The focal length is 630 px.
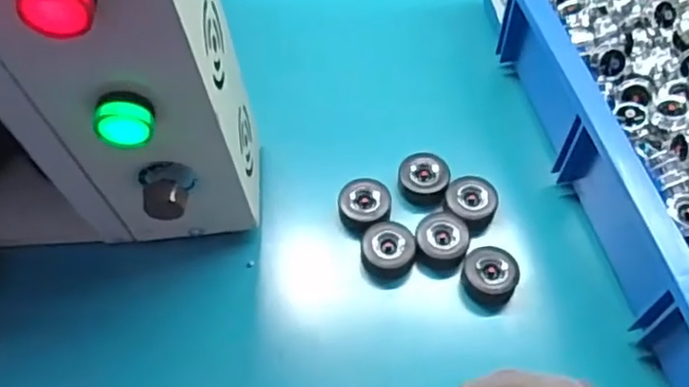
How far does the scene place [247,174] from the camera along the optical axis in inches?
16.56

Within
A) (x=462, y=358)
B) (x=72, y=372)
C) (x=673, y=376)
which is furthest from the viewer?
(x=462, y=358)

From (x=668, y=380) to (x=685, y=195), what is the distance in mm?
118

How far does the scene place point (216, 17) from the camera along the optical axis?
0.356 metres

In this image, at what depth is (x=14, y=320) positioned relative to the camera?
16.69 inches

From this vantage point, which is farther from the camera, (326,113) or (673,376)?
(326,113)

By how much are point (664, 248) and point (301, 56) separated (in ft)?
1.763

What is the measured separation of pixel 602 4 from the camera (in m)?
0.440

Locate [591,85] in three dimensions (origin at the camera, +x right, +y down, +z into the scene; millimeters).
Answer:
(160, -70, 405)

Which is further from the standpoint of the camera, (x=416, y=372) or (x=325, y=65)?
(x=325, y=65)

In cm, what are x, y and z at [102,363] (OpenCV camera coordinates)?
(-17.8, 12.5, 46.7)

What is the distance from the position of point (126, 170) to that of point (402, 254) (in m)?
0.184

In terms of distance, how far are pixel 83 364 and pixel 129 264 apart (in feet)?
0.254

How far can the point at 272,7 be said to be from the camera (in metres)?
0.768

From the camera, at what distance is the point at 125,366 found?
0.478 meters

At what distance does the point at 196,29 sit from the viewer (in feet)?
1.011

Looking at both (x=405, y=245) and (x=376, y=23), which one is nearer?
(x=405, y=245)

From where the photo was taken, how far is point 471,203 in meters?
0.457

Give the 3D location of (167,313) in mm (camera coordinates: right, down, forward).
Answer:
(-139, 94, 499)

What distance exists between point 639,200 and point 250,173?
9.61 inches

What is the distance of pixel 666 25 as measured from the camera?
42.6 cm

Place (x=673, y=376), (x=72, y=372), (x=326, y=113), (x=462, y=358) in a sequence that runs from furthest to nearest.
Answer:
1. (x=326, y=113)
2. (x=462, y=358)
3. (x=72, y=372)
4. (x=673, y=376)

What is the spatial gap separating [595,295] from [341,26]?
0.483 meters
